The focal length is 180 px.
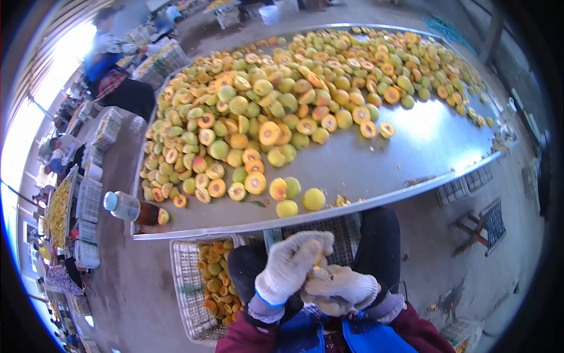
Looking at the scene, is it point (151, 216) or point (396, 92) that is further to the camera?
point (151, 216)

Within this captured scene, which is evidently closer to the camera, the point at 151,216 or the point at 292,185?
the point at 292,185

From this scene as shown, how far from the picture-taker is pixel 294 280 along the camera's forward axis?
223 millimetres

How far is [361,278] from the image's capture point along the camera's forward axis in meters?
0.239

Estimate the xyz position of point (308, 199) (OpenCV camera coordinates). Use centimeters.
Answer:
(9.1, 6.9, 50.1)

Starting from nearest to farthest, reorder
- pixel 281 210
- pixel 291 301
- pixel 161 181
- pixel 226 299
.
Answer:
pixel 291 301 < pixel 281 210 < pixel 161 181 < pixel 226 299

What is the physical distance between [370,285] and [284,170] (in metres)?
0.431

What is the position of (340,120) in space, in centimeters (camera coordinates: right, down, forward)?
(22.0, -18.8, 57.6)

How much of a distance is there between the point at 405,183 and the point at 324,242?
0.393 m

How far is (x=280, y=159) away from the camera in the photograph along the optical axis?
55.8 cm

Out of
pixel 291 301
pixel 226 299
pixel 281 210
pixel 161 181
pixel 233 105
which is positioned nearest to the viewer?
pixel 291 301

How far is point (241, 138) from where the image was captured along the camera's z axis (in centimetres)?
60.3

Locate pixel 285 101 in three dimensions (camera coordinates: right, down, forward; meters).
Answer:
(0.031, -0.245, 0.564)

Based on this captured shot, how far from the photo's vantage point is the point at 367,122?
1.773 ft

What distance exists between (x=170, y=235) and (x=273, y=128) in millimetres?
501

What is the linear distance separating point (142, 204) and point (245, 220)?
476 mm

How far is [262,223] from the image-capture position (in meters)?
0.477

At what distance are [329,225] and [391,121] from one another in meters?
0.555

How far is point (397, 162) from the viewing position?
50.1cm

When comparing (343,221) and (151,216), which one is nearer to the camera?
(151,216)

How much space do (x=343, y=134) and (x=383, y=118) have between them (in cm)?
18.3

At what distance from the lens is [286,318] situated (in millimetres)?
280

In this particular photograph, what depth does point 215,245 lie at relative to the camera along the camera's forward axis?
0.797 meters
